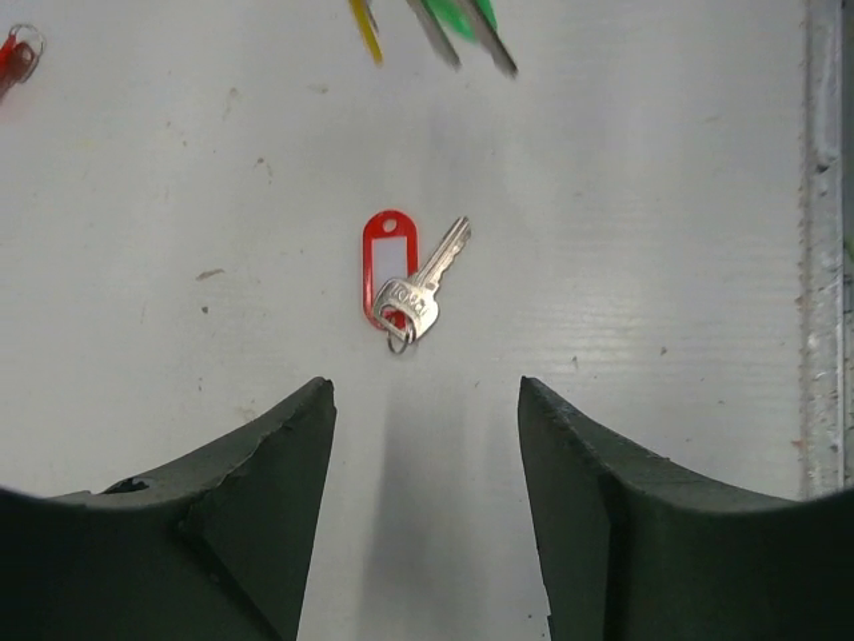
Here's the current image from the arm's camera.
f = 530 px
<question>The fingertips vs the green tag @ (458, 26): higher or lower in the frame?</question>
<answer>In the frame, the fingertips appear lower than the green tag @ (458, 26).</answer>
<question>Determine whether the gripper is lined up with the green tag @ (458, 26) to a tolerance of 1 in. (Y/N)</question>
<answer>N</answer>
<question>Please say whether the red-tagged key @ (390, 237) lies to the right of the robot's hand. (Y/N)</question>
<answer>N</answer>
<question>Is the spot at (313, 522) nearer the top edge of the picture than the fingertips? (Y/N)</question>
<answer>N.</answer>
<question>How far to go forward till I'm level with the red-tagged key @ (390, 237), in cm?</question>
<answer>I'd say 8.2 cm.</answer>
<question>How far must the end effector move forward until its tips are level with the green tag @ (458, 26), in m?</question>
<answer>Something like 0.155 m.</answer>
